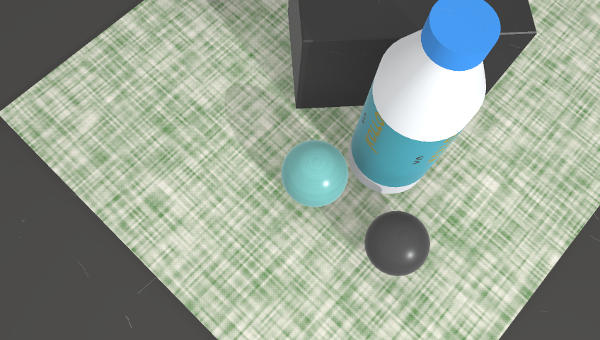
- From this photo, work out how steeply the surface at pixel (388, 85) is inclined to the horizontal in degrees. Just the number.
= 65
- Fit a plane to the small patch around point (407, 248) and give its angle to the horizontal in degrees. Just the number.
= 22
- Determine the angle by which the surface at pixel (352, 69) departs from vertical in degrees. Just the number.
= 0
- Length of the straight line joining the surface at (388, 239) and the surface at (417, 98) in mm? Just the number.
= 96
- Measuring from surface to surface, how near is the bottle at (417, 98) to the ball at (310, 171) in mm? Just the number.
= 8
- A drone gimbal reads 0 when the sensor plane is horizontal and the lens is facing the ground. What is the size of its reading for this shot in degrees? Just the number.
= 20
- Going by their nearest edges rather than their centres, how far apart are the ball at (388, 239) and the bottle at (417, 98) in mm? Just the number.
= 18
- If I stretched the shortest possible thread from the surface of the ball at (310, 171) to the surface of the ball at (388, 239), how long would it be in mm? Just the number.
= 26
